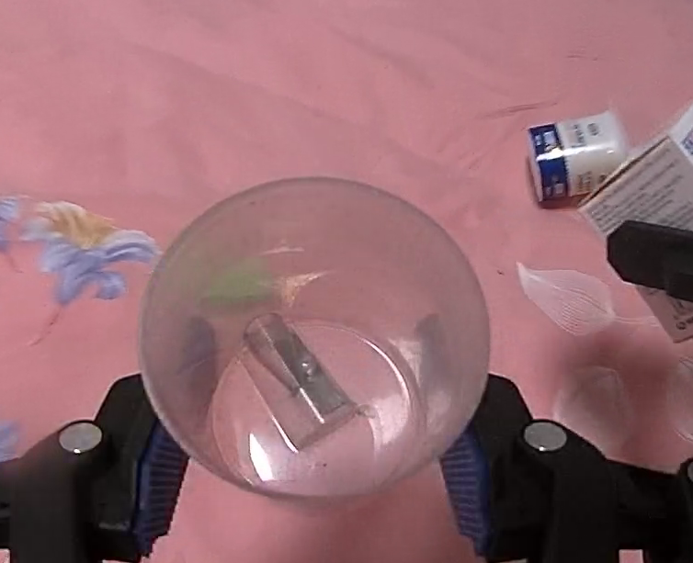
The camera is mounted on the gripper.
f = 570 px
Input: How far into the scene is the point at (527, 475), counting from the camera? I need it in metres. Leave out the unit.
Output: 0.077
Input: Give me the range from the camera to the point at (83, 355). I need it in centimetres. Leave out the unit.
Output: 25.2
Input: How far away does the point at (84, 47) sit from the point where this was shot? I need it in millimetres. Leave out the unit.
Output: 393
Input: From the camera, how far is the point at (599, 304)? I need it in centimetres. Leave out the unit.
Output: 30.7
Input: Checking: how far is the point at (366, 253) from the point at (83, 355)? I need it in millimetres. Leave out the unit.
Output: 207
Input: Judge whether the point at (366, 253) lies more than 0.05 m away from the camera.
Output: yes
